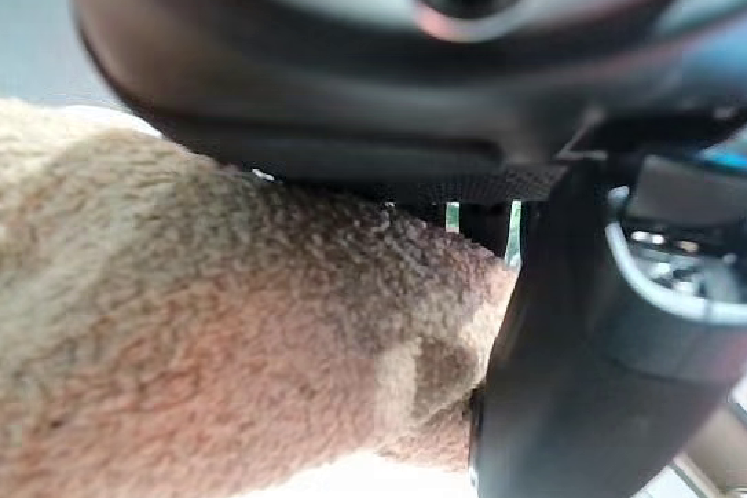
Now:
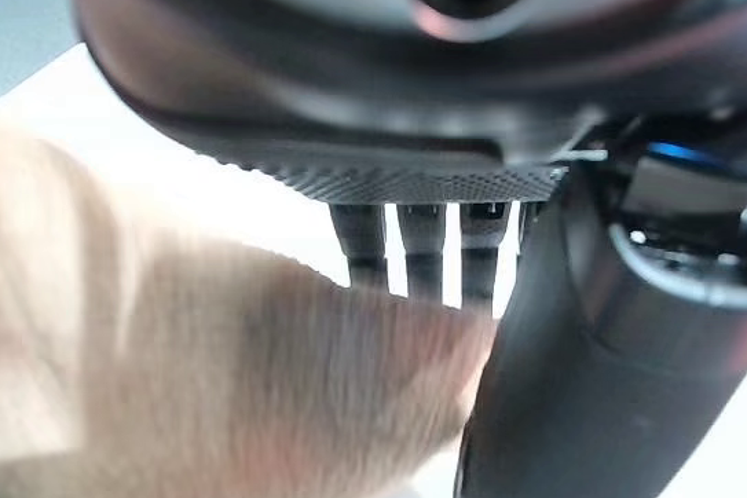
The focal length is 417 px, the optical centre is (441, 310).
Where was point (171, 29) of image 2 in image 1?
on the gripper
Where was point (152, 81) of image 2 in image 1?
on the gripper
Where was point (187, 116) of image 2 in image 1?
on the gripper
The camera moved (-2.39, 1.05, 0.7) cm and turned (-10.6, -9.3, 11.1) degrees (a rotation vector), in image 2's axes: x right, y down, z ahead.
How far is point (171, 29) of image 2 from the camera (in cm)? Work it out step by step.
In image 1: it moves with the camera, so can't triangulate
Depth: about 4.3 cm
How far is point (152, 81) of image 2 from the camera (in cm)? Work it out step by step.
In image 1: it moves with the camera, so can't triangulate
Depth: about 5.0 cm
